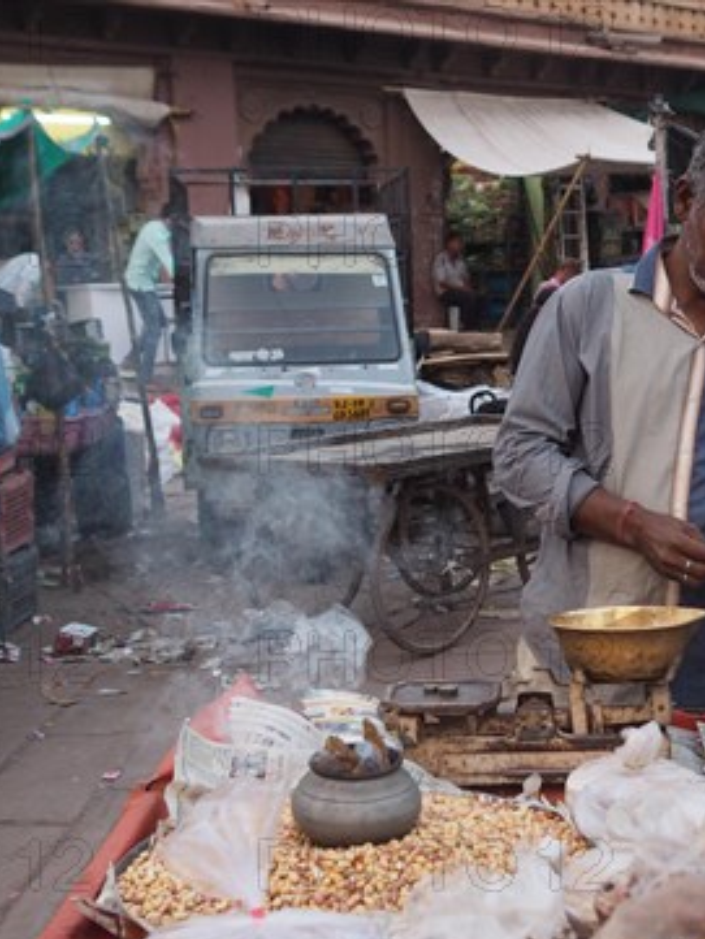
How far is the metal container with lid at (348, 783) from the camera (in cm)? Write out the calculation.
Opposite edges: (290, 796), (421, 796)
Actual span: about 19.0 cm
Apparent span = 421 - 290 = 131 px
Focal length: about 1420 px
Depth = focal length * actual span / apparent span = 1420 * 19.0 / 131 = 206.0 cm
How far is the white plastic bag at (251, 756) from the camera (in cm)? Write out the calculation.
Opposite edges: (173, 772), (319, 732)
Actual span: about 25.5 cm
Apparent span = sqrt((319 - 173)^2 + (772 - 732)^2) = 151 px
Depth = focal length * actual span / apparent span = 1420 * 25.5 / 151 = 239.8 cm
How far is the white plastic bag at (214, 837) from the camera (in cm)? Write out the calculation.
Opposite edges: (246, 778), (246, 911)
Actual span: about 19.3 cm
Apparent span = 911 - 778 = 133 px
Depth = focal length * actual span / apparent span = 1420 * 19.3 / 133 = 206.1 cm
